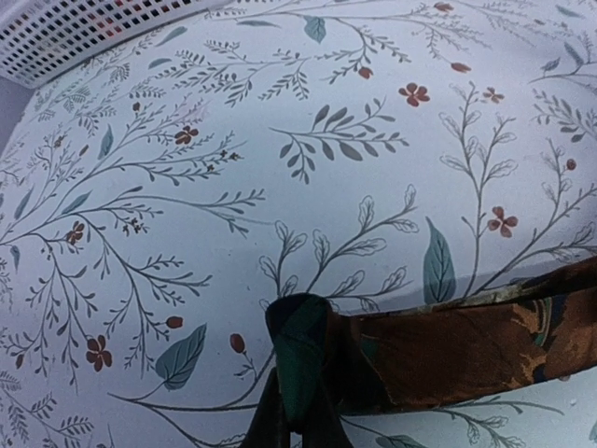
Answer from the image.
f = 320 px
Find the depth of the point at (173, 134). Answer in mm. 173
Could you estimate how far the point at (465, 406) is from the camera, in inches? 3.5
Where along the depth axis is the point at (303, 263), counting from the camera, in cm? 12.6
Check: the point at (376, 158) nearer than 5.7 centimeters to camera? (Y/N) N.
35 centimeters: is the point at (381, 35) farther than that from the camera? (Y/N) N.
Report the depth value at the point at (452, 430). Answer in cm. 8.7
